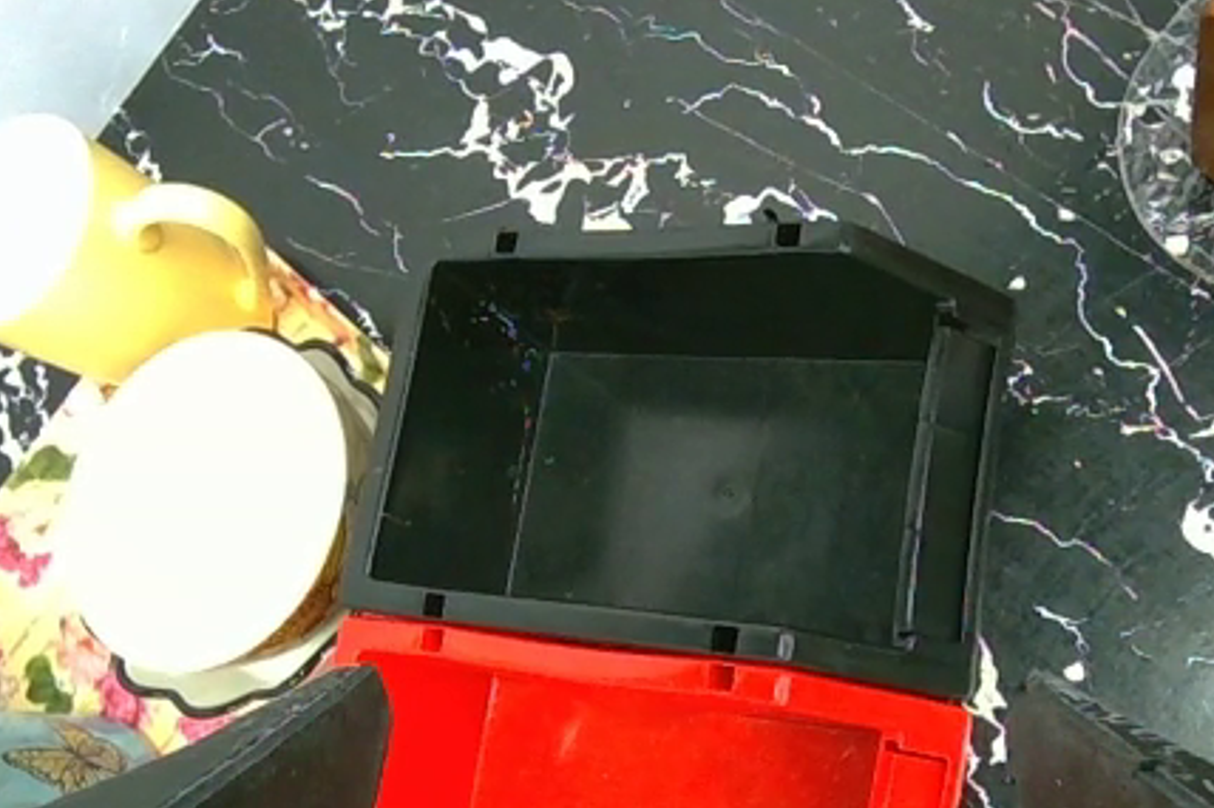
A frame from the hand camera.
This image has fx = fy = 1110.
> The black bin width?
I'd say 0.118 m.
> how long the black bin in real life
0.178 m end to end.
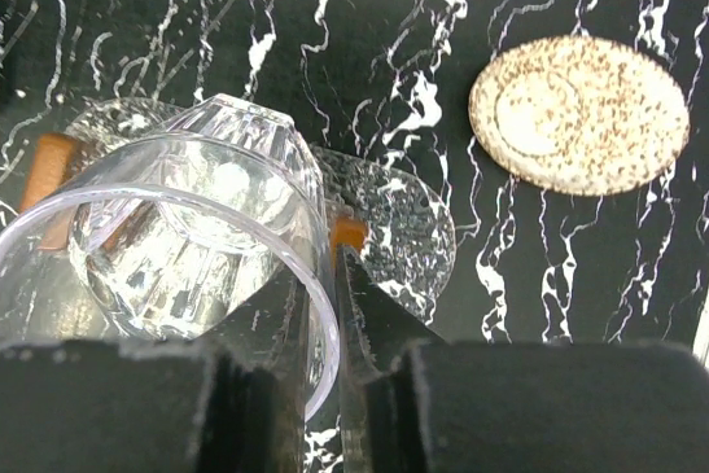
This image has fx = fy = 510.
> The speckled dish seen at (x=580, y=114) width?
I'd say 0.115 m.
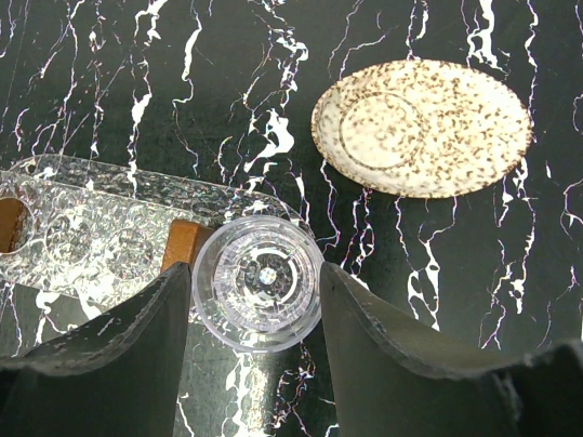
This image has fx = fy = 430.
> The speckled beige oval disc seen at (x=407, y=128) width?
I'd say 0.116 m.
